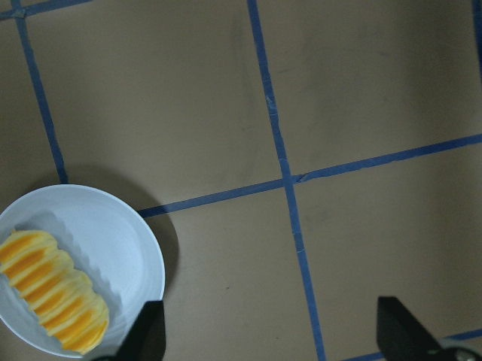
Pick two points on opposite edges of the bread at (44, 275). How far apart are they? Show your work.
Physical span ~ 15.0 cm
Opposite edges: (12, 233), (98, 344)
Apparent span = sqrt((98 - 12)**2 + (344 - 233)**2) = 140 px
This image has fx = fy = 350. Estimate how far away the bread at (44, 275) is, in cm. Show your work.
Distance = focal length * physical span / apparent span = 350 * 15.0 / 140 = 37.5 cm
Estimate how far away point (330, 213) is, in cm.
40.4
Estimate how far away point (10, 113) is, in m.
0.379
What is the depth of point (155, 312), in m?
0.133
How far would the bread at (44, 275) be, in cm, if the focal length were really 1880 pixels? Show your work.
Distance = focal length * physical span / apparent span = 1880 * 15.0 / 140 = 201.4 cm
